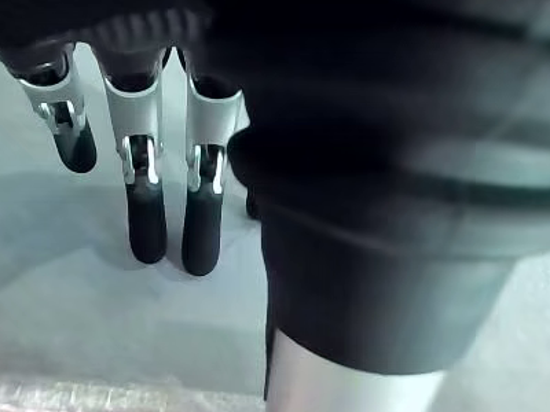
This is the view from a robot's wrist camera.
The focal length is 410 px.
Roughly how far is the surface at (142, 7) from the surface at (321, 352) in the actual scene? 64 mm
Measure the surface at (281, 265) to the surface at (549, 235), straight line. 37 mm
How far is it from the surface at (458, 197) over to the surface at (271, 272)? 31 mm
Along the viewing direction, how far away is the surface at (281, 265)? 67 mm
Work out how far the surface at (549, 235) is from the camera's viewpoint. 62 mm
